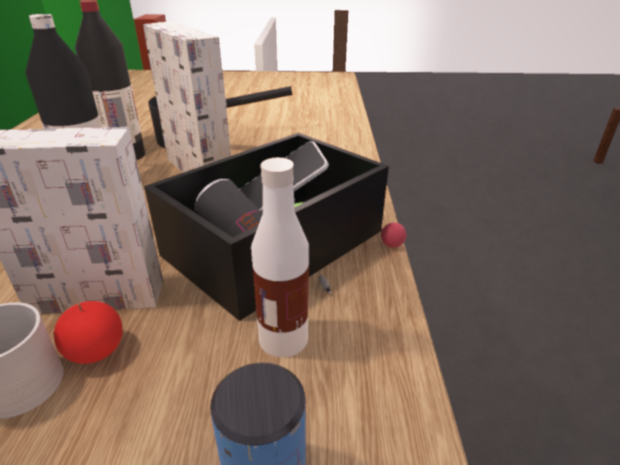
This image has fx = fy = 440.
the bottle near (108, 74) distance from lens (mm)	863
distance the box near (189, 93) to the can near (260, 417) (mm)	595
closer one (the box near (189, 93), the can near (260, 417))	can
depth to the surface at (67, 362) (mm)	507
